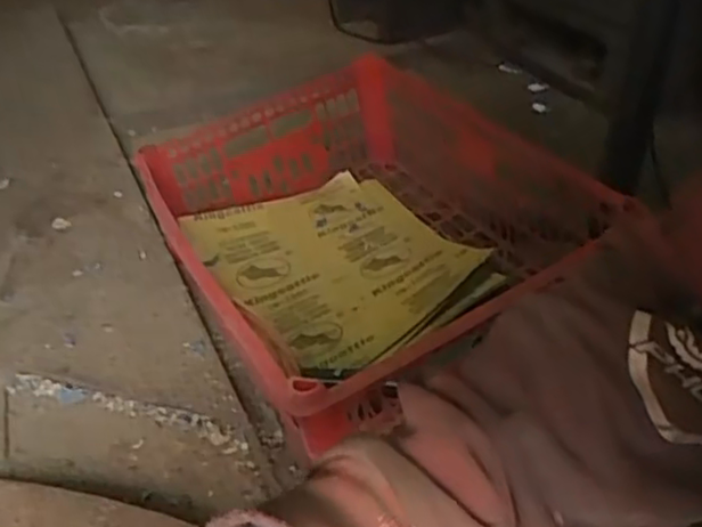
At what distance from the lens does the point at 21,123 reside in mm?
1073

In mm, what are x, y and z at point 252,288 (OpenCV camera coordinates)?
(-103, 25, 777)

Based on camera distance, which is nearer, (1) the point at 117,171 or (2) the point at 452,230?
(2) the point at 452,230

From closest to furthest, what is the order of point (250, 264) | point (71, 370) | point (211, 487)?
point (211, 487) → point (71, 370) → point (250, 264)

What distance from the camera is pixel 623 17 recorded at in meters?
1.255

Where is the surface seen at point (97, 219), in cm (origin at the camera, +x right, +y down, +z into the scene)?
(-29.8, -5.2, 87.3)

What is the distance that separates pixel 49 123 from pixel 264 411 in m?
0.639

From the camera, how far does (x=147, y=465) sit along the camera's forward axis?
61.9cm

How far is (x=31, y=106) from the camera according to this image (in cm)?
114.0

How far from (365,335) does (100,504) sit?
0.902ft

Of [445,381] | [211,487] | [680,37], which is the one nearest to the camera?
[445,381]

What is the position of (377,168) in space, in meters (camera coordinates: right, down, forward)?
(0.033, -0.118, 0.927)

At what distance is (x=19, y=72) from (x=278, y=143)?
2.245ft

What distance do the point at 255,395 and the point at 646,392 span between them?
1.432ft

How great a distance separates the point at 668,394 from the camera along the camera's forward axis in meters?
0.308

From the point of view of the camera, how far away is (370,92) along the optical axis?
2.889 feet

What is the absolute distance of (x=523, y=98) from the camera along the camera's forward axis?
1.390 meters

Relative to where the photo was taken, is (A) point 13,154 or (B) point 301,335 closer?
(B) point 301,335

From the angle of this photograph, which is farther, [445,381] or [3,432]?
[3,432]

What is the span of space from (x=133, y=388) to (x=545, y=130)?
3.016 feet

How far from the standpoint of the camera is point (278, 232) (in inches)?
33.00

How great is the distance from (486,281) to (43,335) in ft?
1.399

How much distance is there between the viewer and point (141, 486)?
603 millimetres
